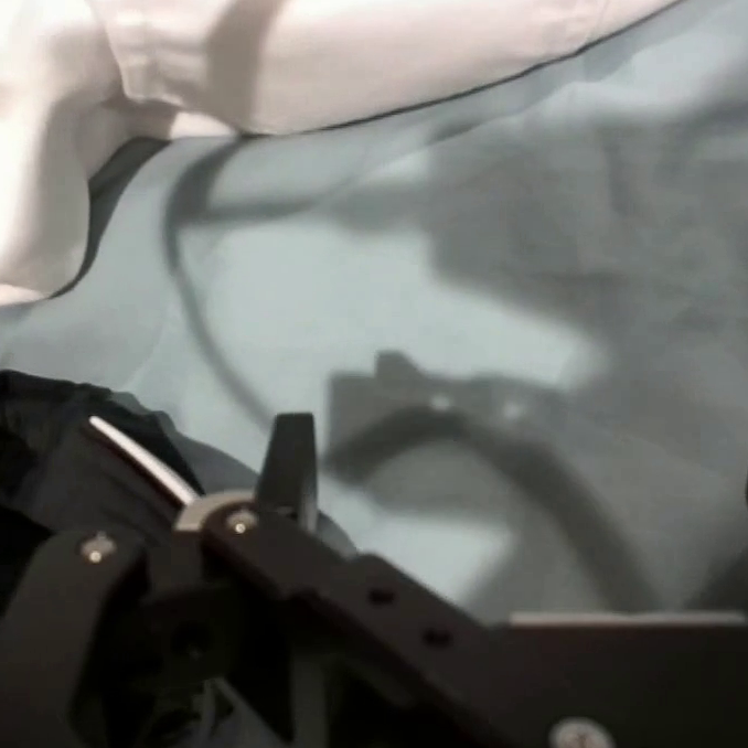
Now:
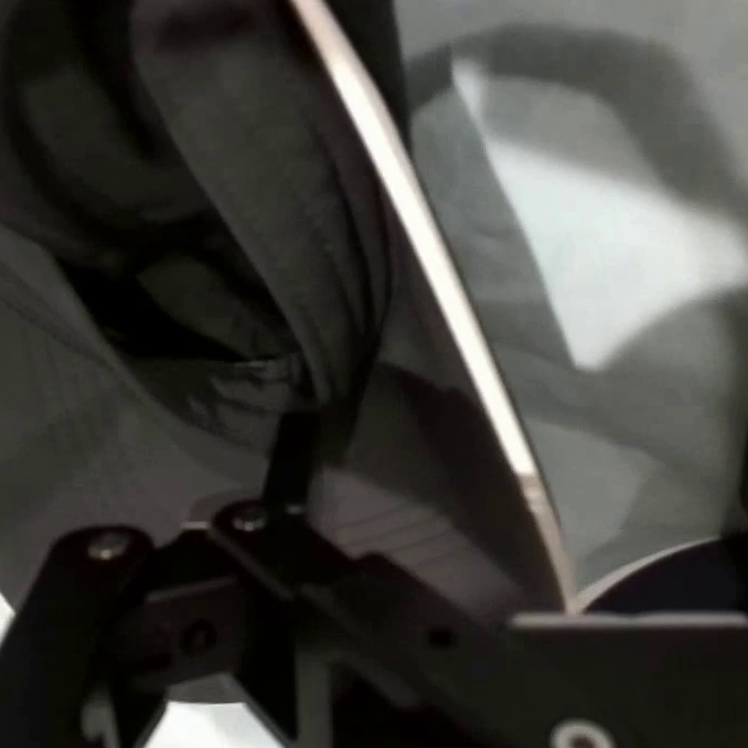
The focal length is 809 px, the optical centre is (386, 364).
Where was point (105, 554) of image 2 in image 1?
on the gripper
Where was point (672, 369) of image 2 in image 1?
hidden
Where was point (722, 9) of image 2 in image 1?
[401, 499]
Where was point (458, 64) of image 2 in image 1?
hidden
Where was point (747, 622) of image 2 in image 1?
on the gripper
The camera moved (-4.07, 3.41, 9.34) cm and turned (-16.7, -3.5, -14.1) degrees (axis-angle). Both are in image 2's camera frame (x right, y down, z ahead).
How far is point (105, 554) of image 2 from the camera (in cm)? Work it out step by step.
Match in image 1: it moves with the camera, so can't triangulate
Estimated depth ≈ 10.5 cm
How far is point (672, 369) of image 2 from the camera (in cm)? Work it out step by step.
Match in image 1: hidden, so can't triangulate
Estimated depth ≈ 15.5 cm
